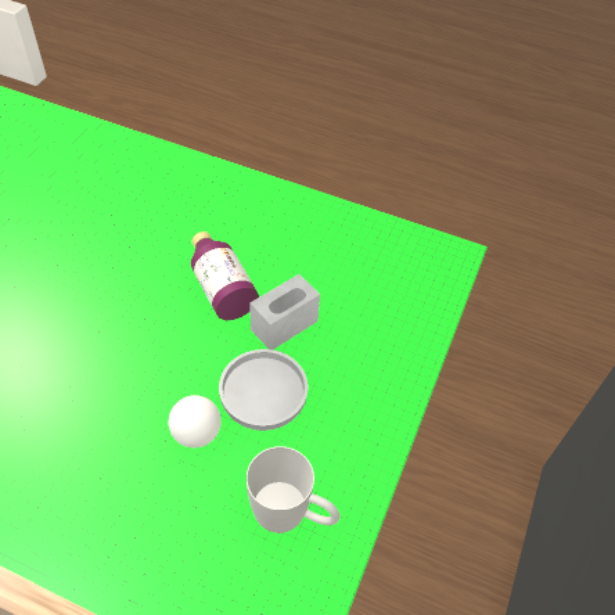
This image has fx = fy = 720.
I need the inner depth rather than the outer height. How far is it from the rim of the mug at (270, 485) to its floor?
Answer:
About 8.5 cm
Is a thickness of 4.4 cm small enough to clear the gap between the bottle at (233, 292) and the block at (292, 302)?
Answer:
No
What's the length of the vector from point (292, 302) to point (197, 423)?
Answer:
About 24.5 cm
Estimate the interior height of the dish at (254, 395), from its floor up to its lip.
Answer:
About 1.4 cm
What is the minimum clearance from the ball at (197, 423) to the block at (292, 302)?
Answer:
About 13.0 cm
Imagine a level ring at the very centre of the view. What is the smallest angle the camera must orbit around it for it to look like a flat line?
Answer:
About 52 deg
